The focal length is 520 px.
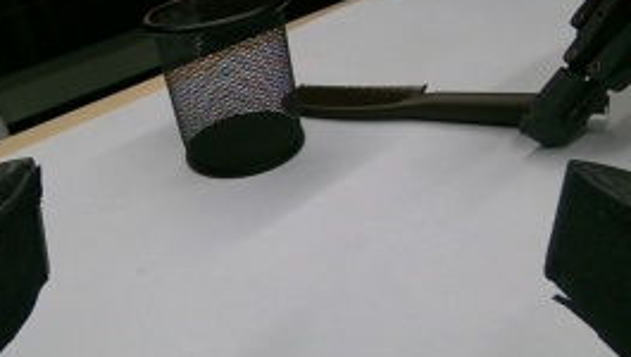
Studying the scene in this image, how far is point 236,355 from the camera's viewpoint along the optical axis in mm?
208

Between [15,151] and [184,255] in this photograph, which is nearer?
[184,255]

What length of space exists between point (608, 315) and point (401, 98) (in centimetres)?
29.2

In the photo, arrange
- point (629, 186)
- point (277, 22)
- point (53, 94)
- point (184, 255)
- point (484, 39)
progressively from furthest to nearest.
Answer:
point (53, 94) → point (484, 39) → point (277, 22) → point (184, 255) → point (629, 186)

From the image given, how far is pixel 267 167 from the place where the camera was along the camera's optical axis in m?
0.330

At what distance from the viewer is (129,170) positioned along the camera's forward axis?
354 millimetres

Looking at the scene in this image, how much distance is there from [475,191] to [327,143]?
0.104m

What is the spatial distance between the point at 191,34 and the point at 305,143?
11.1cm

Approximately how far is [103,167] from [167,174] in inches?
2.29

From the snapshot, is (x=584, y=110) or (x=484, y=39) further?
(x=484, y=39)

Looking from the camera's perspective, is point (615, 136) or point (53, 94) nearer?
point (615, 136)

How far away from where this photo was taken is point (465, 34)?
50.6cm

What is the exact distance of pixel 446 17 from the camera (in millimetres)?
564

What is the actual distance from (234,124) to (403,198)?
0.356ft

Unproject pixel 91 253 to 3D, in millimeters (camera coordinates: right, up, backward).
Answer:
(-125, -42, -276)

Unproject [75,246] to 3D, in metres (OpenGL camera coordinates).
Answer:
(-0.138, -0.039, -0.284)

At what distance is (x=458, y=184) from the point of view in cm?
29.4

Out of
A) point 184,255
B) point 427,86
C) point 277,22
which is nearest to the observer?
point 184,255

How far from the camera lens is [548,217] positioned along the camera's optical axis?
0.862 ft

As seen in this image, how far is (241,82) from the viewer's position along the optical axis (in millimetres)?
298

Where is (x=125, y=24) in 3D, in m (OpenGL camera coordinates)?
(-0.697, 0.563, -1.823)

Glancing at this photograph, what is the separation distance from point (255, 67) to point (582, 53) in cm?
18.0

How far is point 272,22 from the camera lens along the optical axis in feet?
0.974
